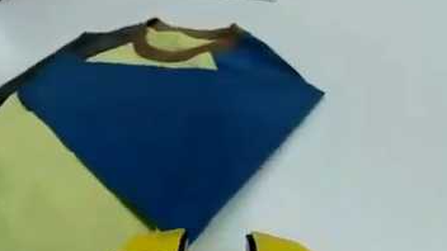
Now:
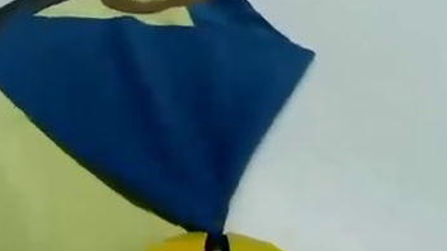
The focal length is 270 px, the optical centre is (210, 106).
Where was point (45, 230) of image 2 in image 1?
[88, 248]
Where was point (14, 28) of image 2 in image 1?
[57, 76]
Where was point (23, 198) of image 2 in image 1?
[70, 222]
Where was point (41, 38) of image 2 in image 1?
[82, 85]
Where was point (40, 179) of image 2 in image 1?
[85, 206]
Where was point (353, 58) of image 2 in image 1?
[365, 84]
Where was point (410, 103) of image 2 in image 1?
[422, 121]
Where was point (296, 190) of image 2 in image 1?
[306, 212]
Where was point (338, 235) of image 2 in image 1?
out of view
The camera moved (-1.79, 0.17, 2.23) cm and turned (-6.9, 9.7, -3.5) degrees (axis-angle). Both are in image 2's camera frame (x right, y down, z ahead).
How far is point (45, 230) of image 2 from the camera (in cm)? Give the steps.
Same point in image 1: (88, 248)
Lens distortion: too large to triangulate
Estimated depth: about 11.3 cm
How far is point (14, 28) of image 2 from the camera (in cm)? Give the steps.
Same point in image 1: (57, 76)
Lens distortion: too large to triangulate
Estimated depth: about 22.0 cm
